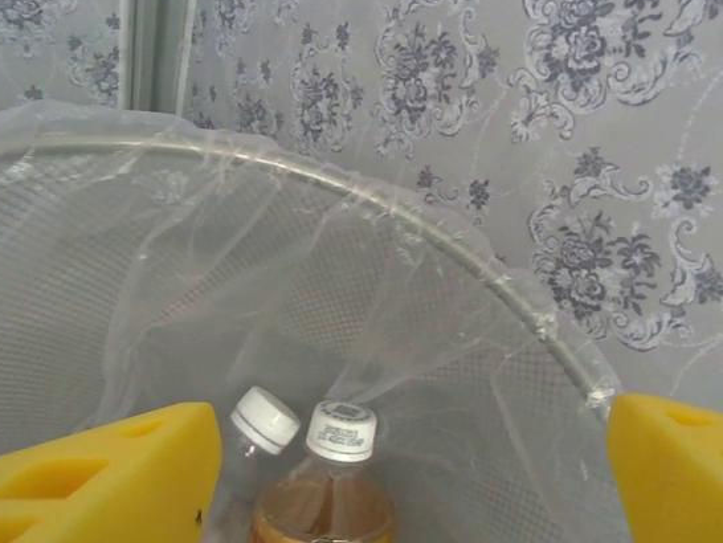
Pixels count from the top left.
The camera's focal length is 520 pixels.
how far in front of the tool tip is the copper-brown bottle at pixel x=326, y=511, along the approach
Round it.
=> 3 in
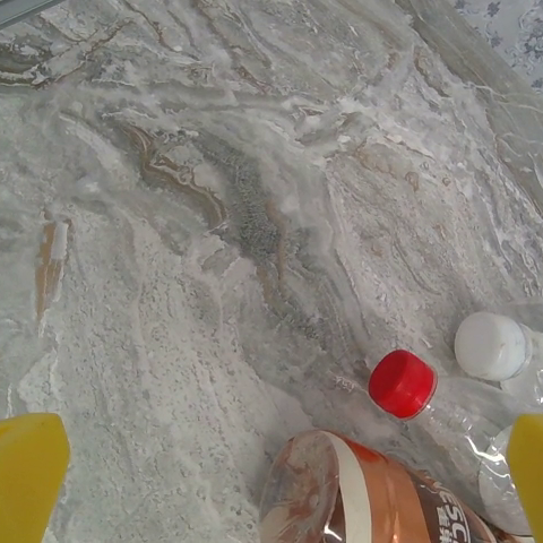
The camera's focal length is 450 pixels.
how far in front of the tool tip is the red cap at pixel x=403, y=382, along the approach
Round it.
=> 4 in
